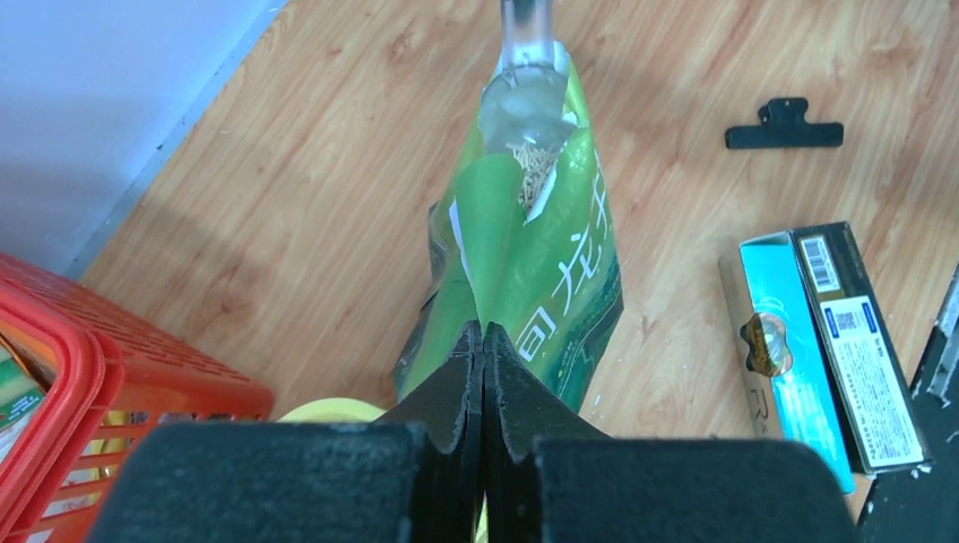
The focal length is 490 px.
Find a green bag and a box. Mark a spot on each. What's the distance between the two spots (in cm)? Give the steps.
Green bag: at (524, 266), depth ≈ 17.6 cm
Box: at (827, 393), depth ≈ 35.1 cm
Difference across the image ≈ 24.9 cm
Depth difference = 35.1 − 17.6 = 17.5 cm
Distance = √(difference across the image² + depth difference²) = √(24.9² + 17.5²) = 30.4 cm
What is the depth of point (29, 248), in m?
0.46
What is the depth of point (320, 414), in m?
0.34
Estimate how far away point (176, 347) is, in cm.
39.1
